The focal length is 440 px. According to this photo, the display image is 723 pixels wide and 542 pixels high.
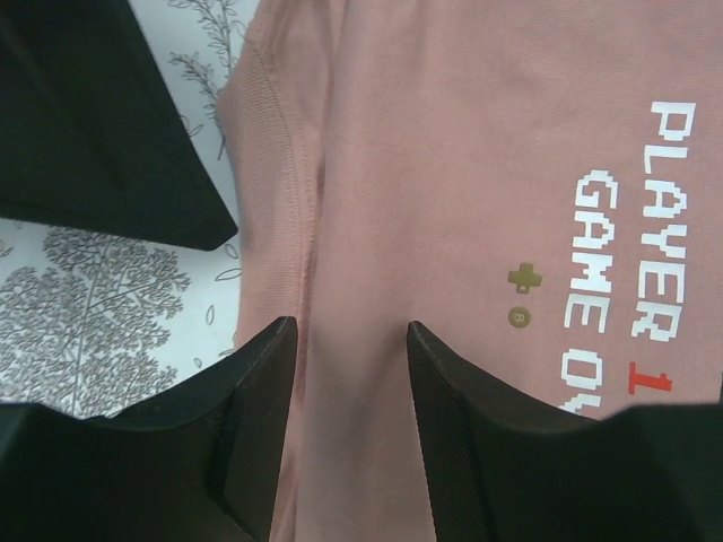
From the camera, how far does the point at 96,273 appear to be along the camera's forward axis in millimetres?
171

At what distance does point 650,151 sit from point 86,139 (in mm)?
169

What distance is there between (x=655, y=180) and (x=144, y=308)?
189 mm

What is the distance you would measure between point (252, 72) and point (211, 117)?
23mm

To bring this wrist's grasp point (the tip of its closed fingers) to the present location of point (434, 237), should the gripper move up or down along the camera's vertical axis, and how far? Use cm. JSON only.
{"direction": "up", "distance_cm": 3.1}

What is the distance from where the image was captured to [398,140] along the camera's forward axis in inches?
6.14

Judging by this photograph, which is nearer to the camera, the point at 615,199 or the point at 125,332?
the point at 615,199

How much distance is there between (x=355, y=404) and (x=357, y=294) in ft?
0.129

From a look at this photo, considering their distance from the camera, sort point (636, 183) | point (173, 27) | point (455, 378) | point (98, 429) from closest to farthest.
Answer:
point (98, 429), point (455, 378), point (636, 183), point (173, 27)

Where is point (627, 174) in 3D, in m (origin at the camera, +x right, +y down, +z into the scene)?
(0.093, -0.034, 0.148)

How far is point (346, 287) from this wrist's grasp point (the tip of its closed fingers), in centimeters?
1.5

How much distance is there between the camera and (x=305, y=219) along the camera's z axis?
0.563 feet

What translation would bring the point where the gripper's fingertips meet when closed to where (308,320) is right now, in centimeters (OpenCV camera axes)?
(-1.5, -0.1, 1.6)

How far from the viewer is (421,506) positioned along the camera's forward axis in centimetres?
15.7

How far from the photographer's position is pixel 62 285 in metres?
0.170

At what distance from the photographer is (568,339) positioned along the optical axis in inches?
5.88

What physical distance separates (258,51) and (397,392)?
0.454 feet

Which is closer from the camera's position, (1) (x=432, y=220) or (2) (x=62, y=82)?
(2) (x=62, y=82)

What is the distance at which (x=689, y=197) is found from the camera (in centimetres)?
14.2

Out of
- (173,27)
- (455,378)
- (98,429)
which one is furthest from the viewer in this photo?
(173,27)

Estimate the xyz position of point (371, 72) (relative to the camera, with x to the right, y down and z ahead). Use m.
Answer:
(0.007, -0.072, 0.156)

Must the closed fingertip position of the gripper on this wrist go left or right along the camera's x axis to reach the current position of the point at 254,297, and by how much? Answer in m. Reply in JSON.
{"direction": "left", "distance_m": 0.037}

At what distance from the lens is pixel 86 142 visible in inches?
4.19

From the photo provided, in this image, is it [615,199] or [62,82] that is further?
[615,199]

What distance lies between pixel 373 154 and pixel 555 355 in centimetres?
9.3

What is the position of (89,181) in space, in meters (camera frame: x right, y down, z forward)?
(-0.066, -0.024, 0.110)

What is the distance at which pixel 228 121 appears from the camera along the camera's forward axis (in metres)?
0.170
